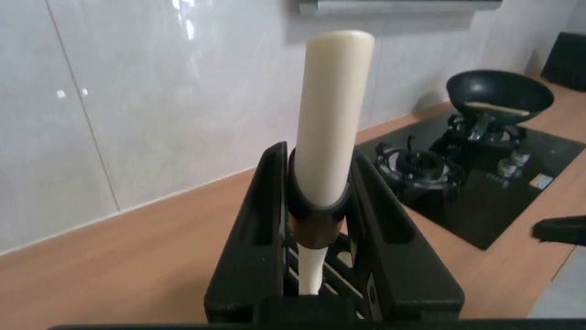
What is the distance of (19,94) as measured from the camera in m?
0.45

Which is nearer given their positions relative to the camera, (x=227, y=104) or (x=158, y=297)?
(x=158, y=297)

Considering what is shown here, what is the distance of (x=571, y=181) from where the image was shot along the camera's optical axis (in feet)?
2.33

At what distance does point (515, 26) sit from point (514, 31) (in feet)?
0.07

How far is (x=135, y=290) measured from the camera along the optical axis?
0.45 m

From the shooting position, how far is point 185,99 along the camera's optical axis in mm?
622

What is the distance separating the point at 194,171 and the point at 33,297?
356 mm

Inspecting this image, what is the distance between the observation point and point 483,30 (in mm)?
1066

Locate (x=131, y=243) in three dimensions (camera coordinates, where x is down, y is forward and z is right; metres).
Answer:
(0.134, 0.534, -0.292)

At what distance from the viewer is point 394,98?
946 millimetres

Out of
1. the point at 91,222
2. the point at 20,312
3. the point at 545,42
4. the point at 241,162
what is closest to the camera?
the point at 20,312

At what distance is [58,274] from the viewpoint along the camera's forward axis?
46.7 centimetres

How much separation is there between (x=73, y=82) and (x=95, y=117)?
6.8 cm

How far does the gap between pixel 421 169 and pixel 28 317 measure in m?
0.73

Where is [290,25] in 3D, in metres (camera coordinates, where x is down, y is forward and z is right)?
(-0.328, 0.677, -0.005)

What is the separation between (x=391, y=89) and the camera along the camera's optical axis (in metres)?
0.92

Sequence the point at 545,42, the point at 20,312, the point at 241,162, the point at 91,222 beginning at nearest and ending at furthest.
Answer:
the point at 20,312, the point at 91,222, the point at 241,162, the point at 545,42

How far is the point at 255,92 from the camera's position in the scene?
708 millimetres

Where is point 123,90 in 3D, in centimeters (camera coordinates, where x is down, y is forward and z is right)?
(-14.4, 54.1, -31.2)

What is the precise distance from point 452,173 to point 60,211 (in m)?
0.82

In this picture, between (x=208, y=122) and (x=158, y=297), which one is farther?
(x=208, y=122)

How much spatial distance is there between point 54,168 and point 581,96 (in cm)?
179.8

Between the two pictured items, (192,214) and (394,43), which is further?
(394,43)
